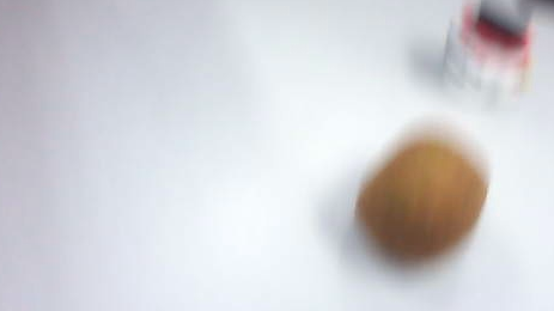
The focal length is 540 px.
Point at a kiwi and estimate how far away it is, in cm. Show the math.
Location: (420, 205)
Edge pixels: (379, 245), (466, 158)
Apparent size = √((466 − 379)² + (245 − 158)²) = 123 px
Actual size ≈ 5.4 cm
Depth = focal length × actual size / apparent size = 540 × 5.4 / 123 = 23.7 cm
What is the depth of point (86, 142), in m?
0.24
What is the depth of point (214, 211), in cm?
23.8
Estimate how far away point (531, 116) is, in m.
0.36
